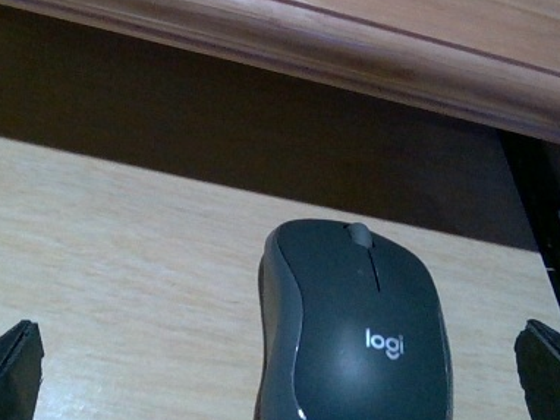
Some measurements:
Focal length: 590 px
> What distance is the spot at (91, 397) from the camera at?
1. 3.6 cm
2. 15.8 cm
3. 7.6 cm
2.
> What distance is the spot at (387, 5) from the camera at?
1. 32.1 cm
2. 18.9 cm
2.
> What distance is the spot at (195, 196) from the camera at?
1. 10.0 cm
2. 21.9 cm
2.
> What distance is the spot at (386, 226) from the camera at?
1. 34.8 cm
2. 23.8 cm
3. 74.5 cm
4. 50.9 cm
2.
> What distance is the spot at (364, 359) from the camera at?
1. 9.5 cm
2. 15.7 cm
2.
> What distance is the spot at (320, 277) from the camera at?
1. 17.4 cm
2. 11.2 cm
1.
